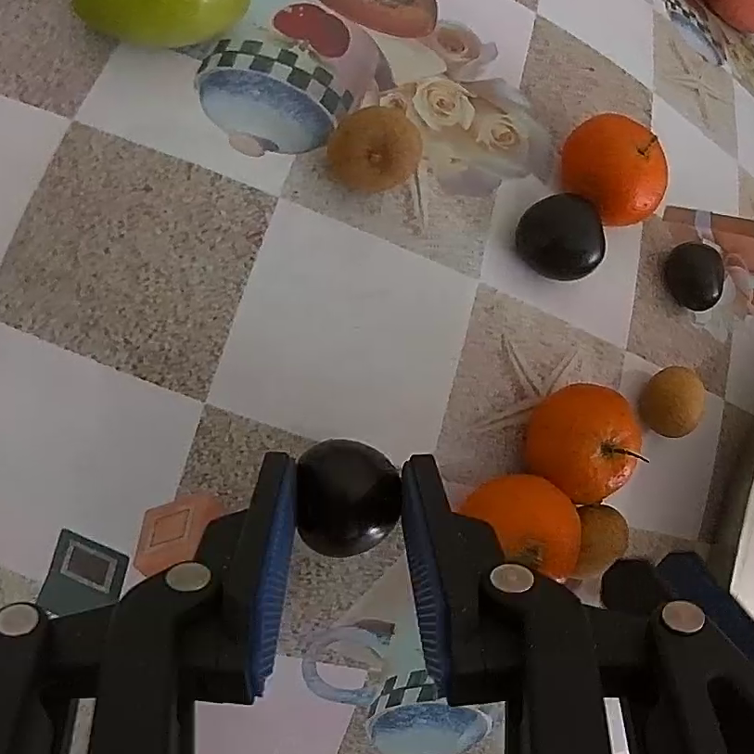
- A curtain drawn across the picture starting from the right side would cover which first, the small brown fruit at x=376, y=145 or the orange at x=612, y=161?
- the orange
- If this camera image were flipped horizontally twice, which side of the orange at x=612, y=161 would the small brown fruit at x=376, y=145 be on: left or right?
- left
